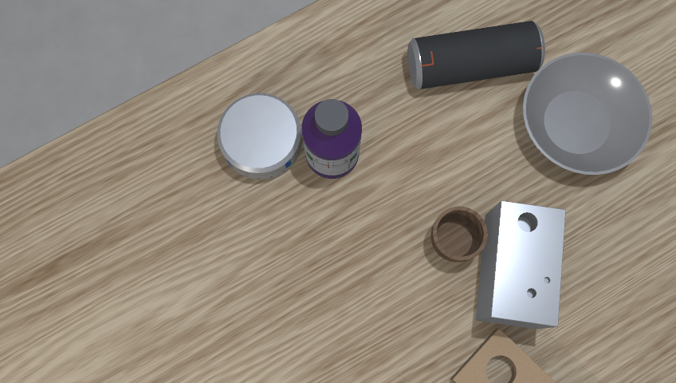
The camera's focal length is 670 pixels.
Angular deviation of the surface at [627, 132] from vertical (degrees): 44 degrees
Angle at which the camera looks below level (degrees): 77 degrees
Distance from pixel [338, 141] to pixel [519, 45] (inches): 8.7 in
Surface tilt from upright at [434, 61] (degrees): 66 degrees
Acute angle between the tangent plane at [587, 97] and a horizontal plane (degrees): 1 degree
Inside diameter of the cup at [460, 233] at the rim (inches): 1.8 in
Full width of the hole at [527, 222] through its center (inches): 0.7 in
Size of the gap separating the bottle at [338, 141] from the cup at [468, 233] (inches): 3.9 in
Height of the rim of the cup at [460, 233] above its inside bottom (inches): 1.4 in
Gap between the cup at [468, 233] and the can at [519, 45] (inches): 5.2 in
